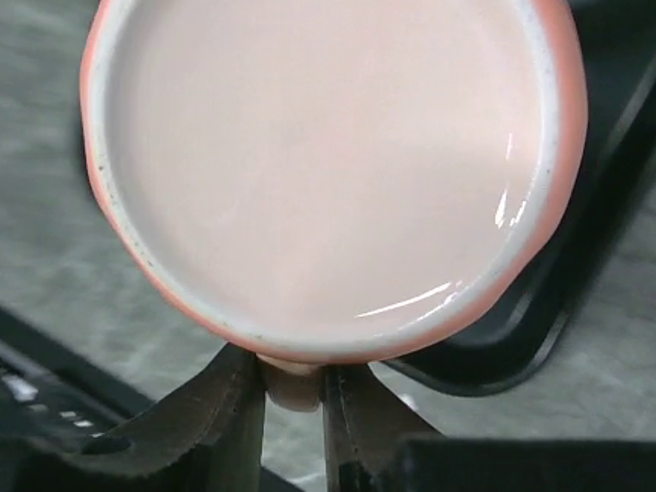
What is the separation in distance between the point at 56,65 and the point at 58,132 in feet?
0.11

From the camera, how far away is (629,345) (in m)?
0.25

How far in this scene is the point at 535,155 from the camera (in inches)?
3.33

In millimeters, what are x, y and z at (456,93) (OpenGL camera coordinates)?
(18, 21, -84)

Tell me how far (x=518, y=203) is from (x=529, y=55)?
0.02 meters

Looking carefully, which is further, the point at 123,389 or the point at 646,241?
the point at 123,389

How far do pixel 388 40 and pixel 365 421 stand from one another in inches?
2.09

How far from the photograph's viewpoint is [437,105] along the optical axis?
0.276 ft

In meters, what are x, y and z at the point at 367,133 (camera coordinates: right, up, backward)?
(0.006, 0.016, -0.086)

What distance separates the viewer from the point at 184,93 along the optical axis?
0.09 metres

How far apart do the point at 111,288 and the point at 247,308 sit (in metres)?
0.25

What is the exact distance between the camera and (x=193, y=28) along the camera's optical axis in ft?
0.28

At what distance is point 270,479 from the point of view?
1.038ft

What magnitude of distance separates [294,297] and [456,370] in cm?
18.1

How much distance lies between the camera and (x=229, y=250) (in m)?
0.09

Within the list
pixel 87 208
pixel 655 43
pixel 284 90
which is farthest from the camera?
pixel 87 208

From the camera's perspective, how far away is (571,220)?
0.25 metres

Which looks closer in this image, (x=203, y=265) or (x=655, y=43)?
(x=203, y=265)

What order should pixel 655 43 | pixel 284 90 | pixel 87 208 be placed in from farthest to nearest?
pixel 87 208
pixel 655 43
pixel 284 90

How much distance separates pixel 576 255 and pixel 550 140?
17.1 cm

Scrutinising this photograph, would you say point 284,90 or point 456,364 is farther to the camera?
point 456,364

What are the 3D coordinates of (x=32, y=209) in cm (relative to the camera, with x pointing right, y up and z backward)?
(-16.7, 2.1, -33.2)

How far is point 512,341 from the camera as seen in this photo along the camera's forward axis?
10.09 inches
